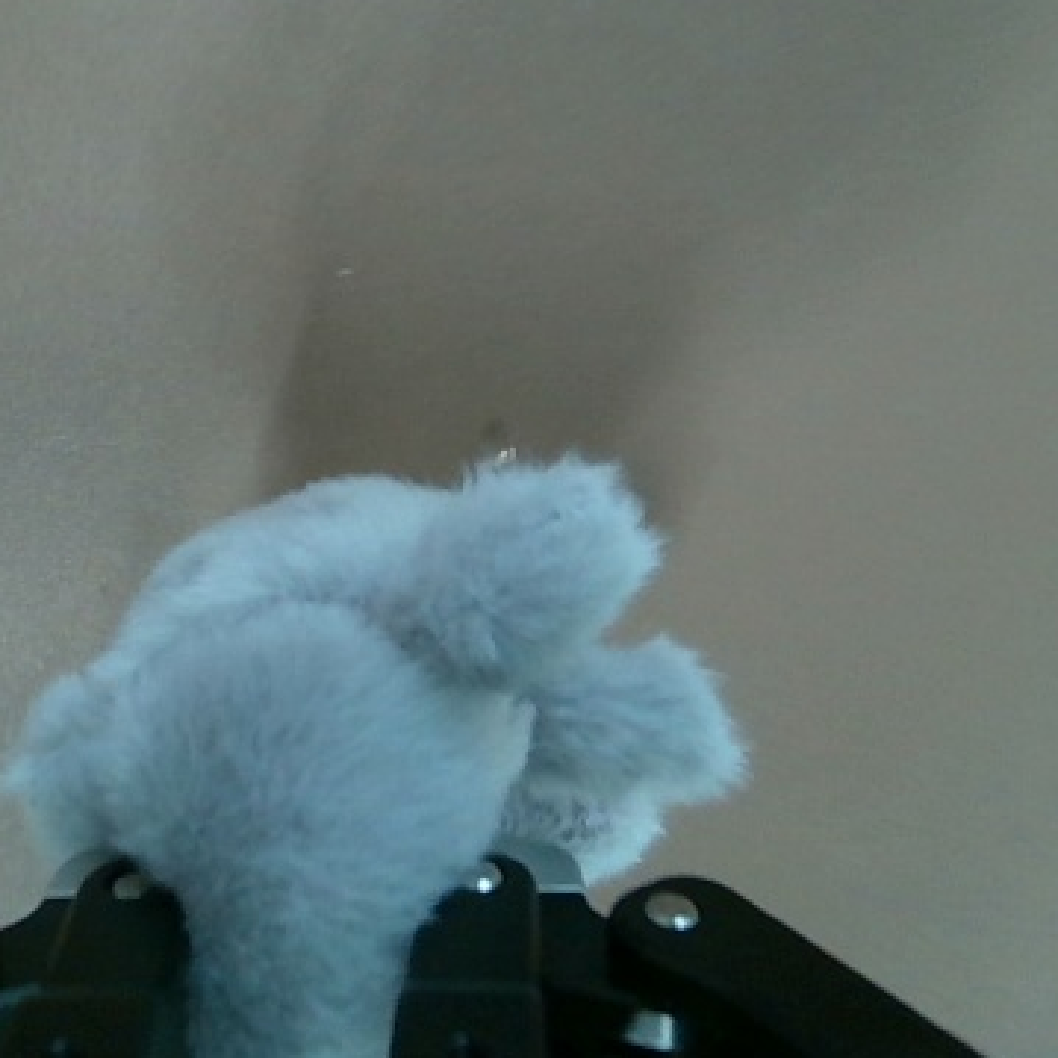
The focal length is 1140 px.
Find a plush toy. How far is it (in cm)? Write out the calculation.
Pixel: (358, 691)
Opposite edges: (168, 885), (659, 549)
Span in the image = √((659 - 168)² + (885 - 549)²) = 595 px
Real span ≈ 6.3 cm
Distance = focal length · real span / span in the image = 1140 · 6.3 / 595 = 12.1 cm
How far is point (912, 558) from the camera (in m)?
0.222
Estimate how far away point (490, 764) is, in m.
0.123
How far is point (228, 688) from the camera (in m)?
0.123
